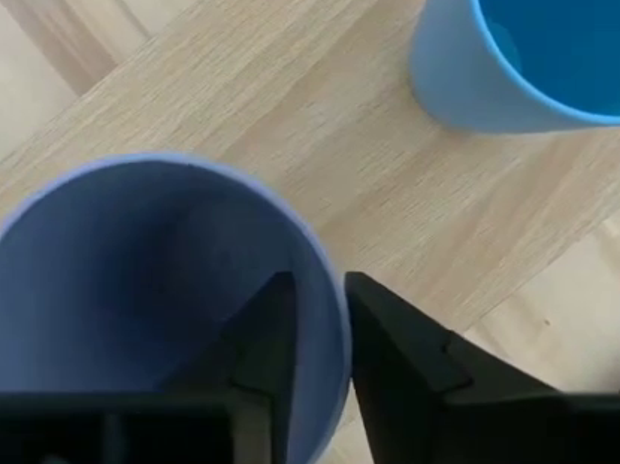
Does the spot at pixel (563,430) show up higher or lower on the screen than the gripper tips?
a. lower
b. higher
a
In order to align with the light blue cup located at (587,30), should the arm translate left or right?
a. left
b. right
b
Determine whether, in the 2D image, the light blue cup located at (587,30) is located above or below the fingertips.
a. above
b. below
a
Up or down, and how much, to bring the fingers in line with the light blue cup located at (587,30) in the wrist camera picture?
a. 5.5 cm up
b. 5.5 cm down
a
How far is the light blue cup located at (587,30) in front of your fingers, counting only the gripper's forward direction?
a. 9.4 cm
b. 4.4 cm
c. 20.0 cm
a
